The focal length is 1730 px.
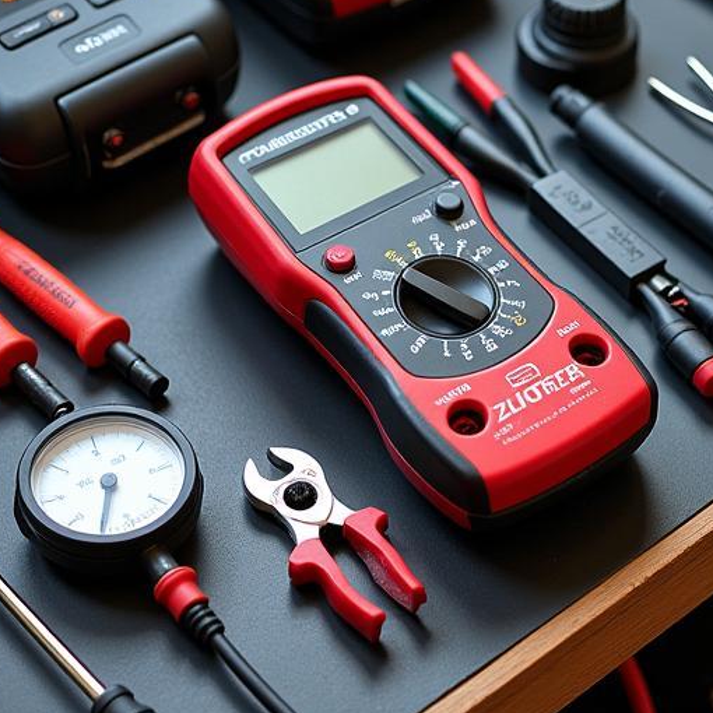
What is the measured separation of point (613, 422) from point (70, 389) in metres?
0.28

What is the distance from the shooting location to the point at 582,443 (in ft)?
2.64

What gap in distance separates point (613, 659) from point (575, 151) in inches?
12.7

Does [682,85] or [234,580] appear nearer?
[234,580]

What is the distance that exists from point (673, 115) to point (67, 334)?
1.26ft

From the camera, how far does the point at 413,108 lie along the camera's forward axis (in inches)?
40.8

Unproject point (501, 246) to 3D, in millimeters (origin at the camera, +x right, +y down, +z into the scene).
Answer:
(75, -57, 887)

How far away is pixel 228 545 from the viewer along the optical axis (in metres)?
0.83

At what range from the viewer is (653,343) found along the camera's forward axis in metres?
0.90

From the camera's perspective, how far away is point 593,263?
3.07 ft

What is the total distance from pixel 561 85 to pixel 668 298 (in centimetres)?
19

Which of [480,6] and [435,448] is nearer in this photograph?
[435,448]

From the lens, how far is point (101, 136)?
3.19ft

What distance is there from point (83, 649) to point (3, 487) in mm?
108

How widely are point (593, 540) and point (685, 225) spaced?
0.21 m

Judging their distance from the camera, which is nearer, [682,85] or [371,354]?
[371,354]

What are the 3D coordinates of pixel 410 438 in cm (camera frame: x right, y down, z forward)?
(3, 4, 82)

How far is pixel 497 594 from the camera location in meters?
0.80

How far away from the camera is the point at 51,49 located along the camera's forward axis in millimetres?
979

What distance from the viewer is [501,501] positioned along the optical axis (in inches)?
31.3

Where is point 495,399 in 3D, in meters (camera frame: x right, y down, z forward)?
(0.07, 0.02, 0.82)
